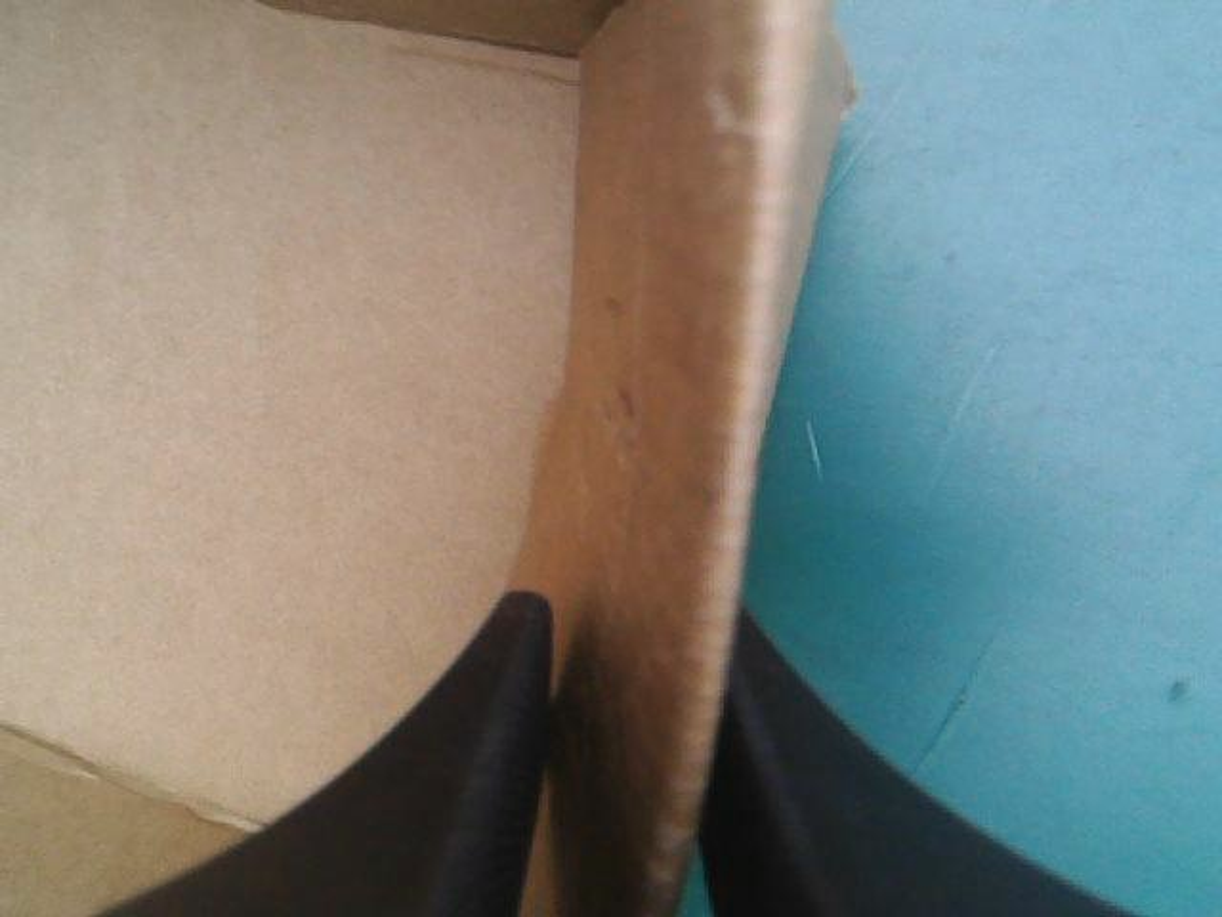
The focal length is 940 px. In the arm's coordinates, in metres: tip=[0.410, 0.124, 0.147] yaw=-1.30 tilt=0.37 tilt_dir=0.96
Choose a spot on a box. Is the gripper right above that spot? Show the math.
Box: at (249, 383)
Where the gripper would land: (693, 553)
Error right in the picture: about -0.092 m
Error up in the picture: about 0.031 m
Picture right, in the arm's axes = (cos(yaw), sin(yaw)) = (cos(-1.30), sin(-1.30)) = (0.267, -0.964)
Picture up, in the arm's axes = (-sin(yaw), cos(yaw)) = (0.964, 0.267)
Move = error right * picture right + error up * picture up = -0.092 * (0.267, -0.964) + 0.031 * (0.964, 0.267) = (0.005, 0.097) m
Target = tip + move = (0.410, 0.124) + (0.005, 0.097) = (0.415, 0.221) m
Distance to move = sqrt(0.005^2 + 0.097^2) = 0.097 m
Lined up (within 0.02 m)? 0.097 >= 0.02, so no
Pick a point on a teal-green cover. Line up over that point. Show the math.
Teal-green cover: at (993, 383)
Where the gripper would land: (693, 553)
Error right in the picture: about 0.054 m
Error up in the picture: about 0.035 m
Picture right, in the arm's axes = (cos(yaw), sin(yaw)) = (cos(-1.30), sin(-1.30)) = (0.267, -0.964)
Picture up, in the arm's axes = (-sin(yaw), cos(yaw)) = (0.964, 0.267)
Move = error right * picture right + error up * picture up = 0.054 * (0.267, -0.964) + 0.035 * (0.964, 0.267) = (0.048, -0.043) m
Target = tip + move = (0.410, 0.124) + (0.048, -0.043) = (0.458, 0.081) m
Distance to move = sqrt(0.048^2 + (-0.043)^2) = 0.064 m
Lined up to begin with (within 0.02 m)? 0.064 >= 0.02, so no
